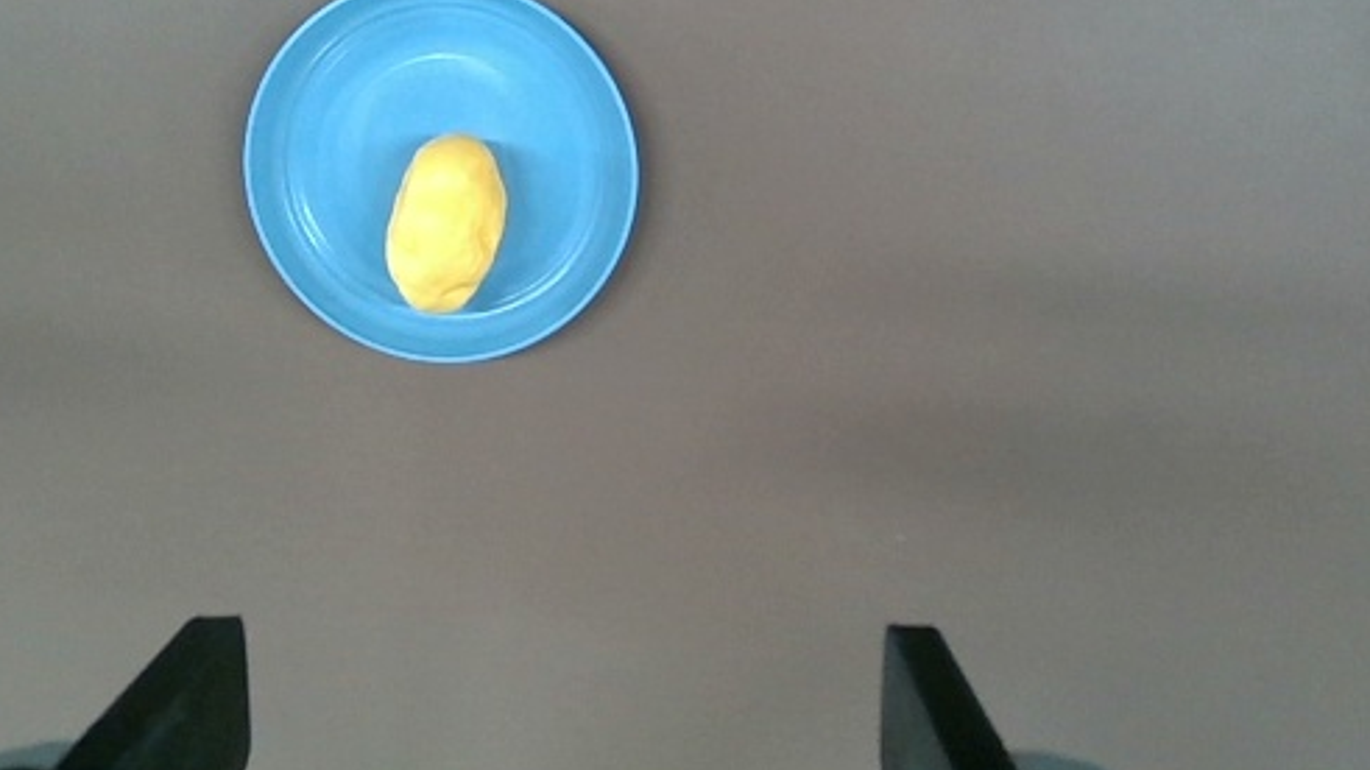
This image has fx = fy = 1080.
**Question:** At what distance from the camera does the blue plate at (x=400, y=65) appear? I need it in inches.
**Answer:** Its depth is about 21.7 in.

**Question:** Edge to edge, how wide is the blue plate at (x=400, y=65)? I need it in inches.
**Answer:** Approximately 7.8 in.

